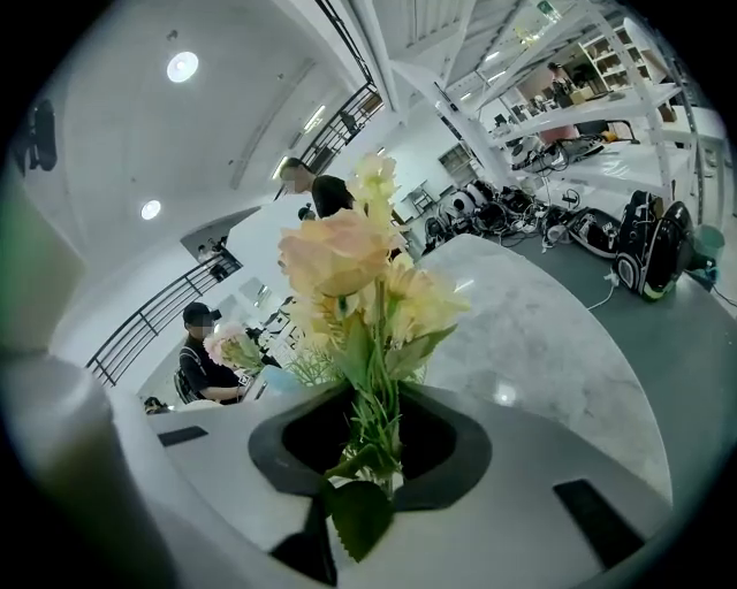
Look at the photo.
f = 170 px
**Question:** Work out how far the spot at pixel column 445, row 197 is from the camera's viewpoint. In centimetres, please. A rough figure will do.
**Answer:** ~475 centimetres

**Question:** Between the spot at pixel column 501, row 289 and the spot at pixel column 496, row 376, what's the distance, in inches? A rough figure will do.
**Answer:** ~5 inches

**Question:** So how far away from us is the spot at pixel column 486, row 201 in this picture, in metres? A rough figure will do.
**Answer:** ~1.93 metres

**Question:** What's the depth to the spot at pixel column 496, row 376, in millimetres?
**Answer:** ~140 millimetres

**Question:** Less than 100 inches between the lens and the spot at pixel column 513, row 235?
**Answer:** yes

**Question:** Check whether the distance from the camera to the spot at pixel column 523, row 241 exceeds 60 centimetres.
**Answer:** yes

